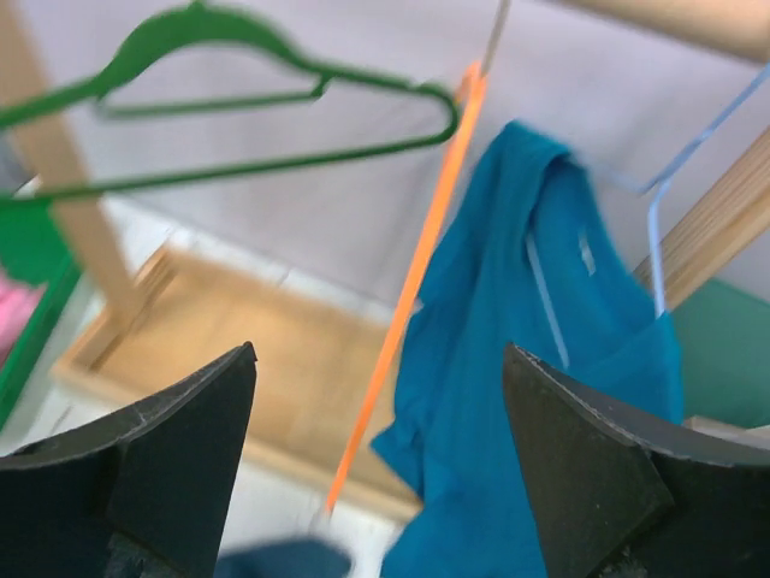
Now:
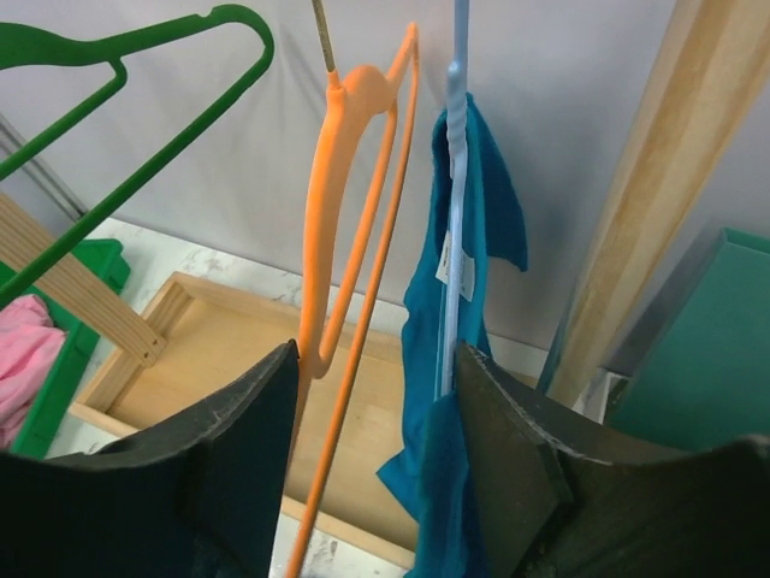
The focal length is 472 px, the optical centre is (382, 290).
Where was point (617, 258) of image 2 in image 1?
[721, 248]
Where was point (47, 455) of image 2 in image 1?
[8, 419]
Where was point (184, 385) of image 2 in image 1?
[172, 357]
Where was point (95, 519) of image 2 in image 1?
on the gripper
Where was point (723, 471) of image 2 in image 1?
on the gripper
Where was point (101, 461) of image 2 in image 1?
on the gripper
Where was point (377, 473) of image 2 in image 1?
[371, 445]
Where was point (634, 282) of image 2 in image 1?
[724, 263]
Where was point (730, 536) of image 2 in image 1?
on the gripper
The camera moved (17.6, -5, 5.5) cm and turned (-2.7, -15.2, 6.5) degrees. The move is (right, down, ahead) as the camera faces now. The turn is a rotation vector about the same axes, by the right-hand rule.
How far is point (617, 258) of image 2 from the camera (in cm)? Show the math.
Same point in image 1: (721, 248)
Lens distortion: small
Without the rotation = (721, 248) rotated by (2.7, 15.2, -6.5) degrees = (955, 152)
Disparity in x = 955 - 617 = 338 px
Pixels from centre = 955 - 382 = 573 px
Depth = (focal length × move right - pixels from centre × move ahead) / disparity = (472 × 17.6 - 573 × 5.5) / 338 = (8307.2 - 3151.5) / 338 = 5155.7 / 338 = 15.3 cm
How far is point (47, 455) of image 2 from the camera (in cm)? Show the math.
Same point in image 1: (8, 419)
Lens distortion: small
Without the rotation = (8, 419) rotated by (2.7, 15.2, -6.5) degrees = (195, 407)
Disparity in x = 195 - 47 = 148 px
Pixels from centre = 195 - 382 = -187 px
Depth = (focal length × move right - pixels from centre × move ahead) / disparity = (472 × 17.6 - (-187) × 5.5) / 148 = (8307.2 - (-1028.5)) / 148 = 9335.7 / 148 = 63.1 cm
